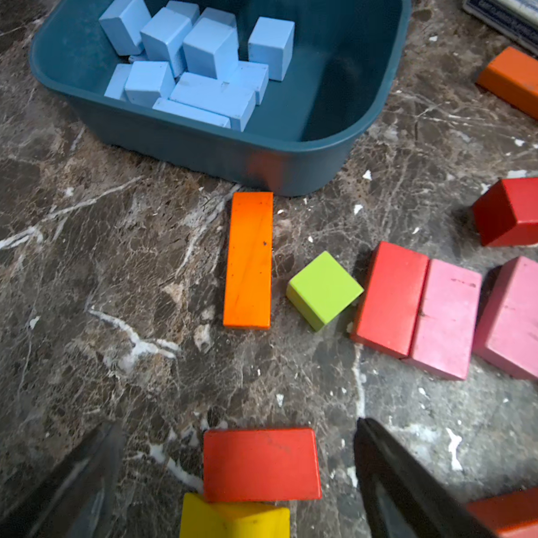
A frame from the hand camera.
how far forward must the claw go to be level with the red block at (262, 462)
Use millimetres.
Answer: 33 millimetres
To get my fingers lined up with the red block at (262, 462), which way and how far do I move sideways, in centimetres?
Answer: right 1.6 centimetres
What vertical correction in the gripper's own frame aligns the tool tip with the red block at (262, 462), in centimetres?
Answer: down 7.0 centimetres
